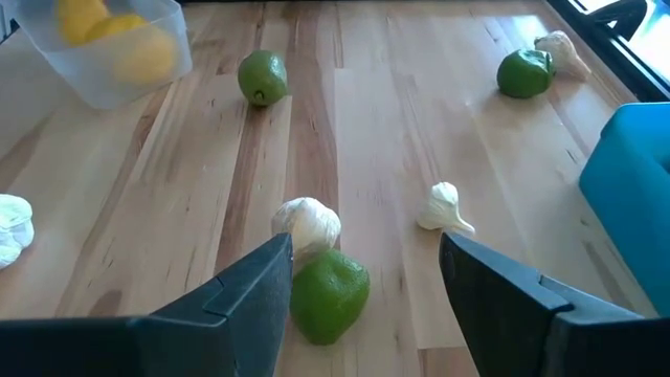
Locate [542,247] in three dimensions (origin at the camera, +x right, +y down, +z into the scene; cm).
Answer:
(14.6, 4.3, 24.6)

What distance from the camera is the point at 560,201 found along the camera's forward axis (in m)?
0.27

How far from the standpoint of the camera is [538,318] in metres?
0.06

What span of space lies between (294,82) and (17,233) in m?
0.26

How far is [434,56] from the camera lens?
1.316ft

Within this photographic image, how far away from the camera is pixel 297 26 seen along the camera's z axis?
442 millimetres

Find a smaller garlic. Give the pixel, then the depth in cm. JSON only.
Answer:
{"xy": [445, 207], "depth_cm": 23.4}

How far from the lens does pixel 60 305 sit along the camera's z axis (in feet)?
0.71

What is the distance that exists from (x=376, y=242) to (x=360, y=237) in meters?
0.01

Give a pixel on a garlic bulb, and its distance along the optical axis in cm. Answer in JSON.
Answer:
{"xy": [307, 222], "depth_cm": 21.2}

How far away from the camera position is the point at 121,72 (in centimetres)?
32.0

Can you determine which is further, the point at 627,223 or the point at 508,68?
the point at 508,68

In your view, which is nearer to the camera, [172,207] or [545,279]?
[545,279]

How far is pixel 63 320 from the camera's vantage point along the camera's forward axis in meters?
0.03

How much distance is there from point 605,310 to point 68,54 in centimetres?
38.6

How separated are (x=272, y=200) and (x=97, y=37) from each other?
23.9 cm

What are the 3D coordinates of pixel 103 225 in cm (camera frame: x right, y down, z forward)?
(-17.9, 2.7, 25.3)

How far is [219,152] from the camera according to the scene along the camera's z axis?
30.1 centimetres

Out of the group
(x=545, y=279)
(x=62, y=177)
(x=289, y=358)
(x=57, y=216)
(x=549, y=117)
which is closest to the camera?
(x=545, y=279)
